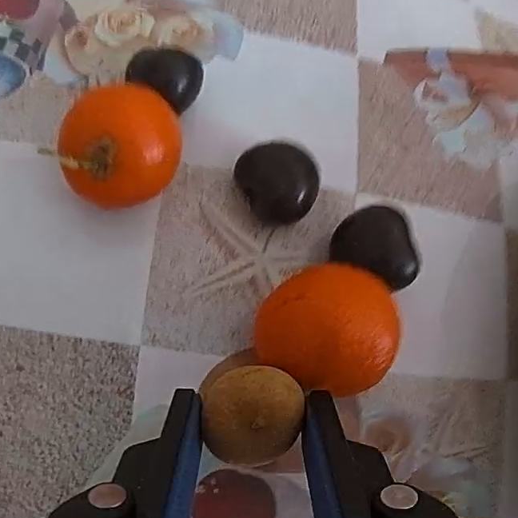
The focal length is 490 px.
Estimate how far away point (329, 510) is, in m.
0.08
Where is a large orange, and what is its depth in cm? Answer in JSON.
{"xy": [328, 330], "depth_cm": 12.1}
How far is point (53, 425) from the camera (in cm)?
13.4
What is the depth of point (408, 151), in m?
0.18
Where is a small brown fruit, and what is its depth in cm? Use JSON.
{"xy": [252, 417], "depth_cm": 11.4}
